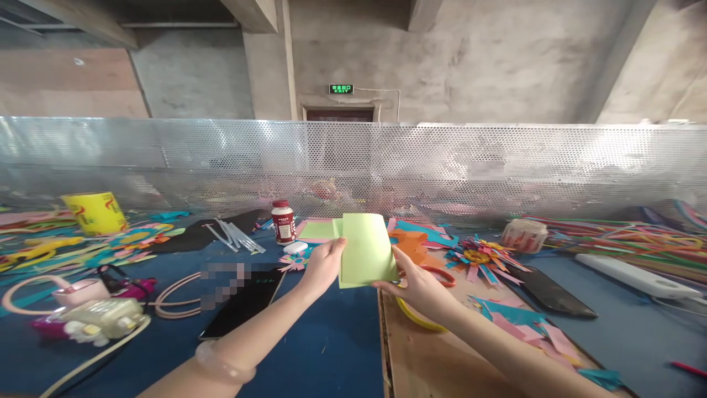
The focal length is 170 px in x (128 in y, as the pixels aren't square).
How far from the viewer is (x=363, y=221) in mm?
307

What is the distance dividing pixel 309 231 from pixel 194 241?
0.341m

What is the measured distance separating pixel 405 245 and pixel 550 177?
657 mm

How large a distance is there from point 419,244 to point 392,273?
0.820 ft

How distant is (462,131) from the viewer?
1.962ft

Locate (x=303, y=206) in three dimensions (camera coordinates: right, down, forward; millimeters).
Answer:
(-244, 47, 805)

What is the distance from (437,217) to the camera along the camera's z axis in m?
0.738

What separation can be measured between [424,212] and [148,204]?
1364 millimetres

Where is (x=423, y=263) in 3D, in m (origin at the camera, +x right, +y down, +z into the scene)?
(0.170, 0.217, 0.440)

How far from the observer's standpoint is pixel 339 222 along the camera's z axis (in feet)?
1.008

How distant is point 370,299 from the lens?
1.032 feet

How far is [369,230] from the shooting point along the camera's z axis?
0.305 meters

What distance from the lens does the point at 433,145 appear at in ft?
2.022

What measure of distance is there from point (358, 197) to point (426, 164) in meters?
0.305

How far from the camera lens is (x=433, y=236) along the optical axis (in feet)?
1.882

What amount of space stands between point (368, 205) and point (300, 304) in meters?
0.531

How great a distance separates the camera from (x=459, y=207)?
2.347 feet

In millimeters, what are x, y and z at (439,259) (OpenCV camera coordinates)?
(223, 215, 465)
